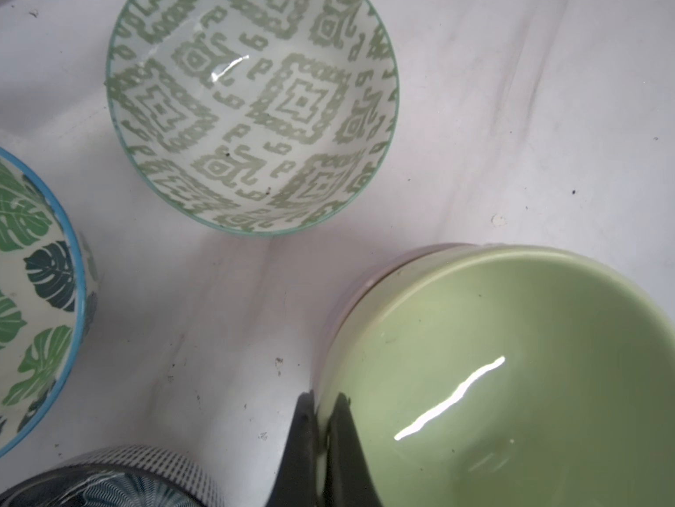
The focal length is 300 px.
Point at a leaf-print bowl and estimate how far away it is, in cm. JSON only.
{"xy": [254, 87], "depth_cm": 16.6}
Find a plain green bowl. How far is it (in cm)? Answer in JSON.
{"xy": [509, 365], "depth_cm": 12.5}
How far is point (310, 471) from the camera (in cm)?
6.5
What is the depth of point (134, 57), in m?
0.123
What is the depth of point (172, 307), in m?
0.166
